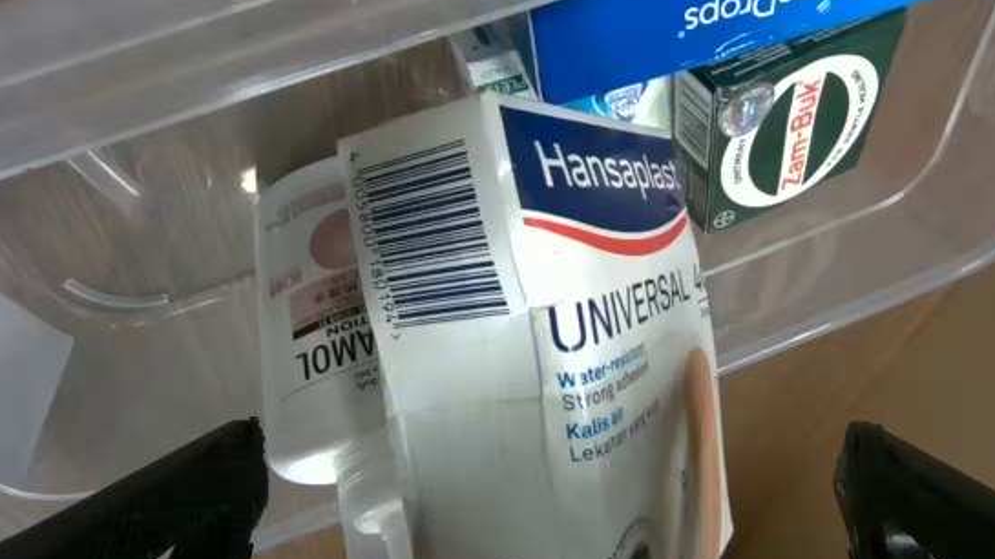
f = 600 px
TCP to the container at pixel [97, 196] along tool axis: 10 centimeters
sideways offset of the container at pixel [97, 196] from fingertips: left: 14 centimeters
